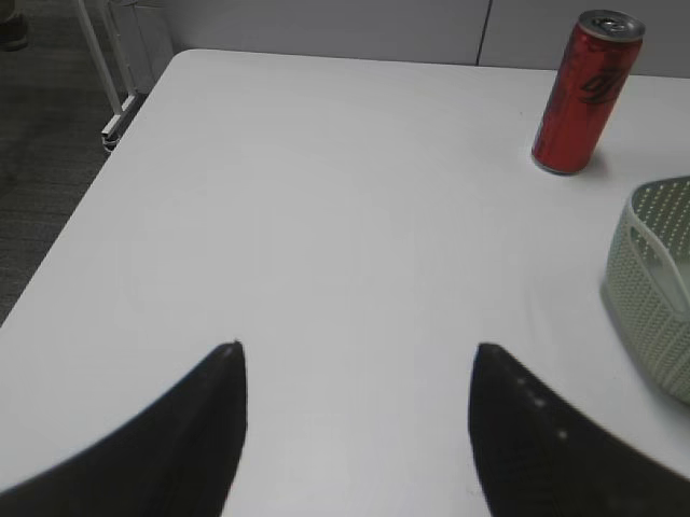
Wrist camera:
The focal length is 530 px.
Could you tell me how far to the left or right the red drink can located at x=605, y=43 is from the fingers? Roughly is fine. Write numbers in words.
right: two hundred three millimetres
Up or down, going by the wrist camera, to point the end effector at the red drink can?
up
How far in front of the end effector tip, along its axis, is the red drink can? Roughly is fine. Write numbers in words.
three hundred fifty-nine millimetres
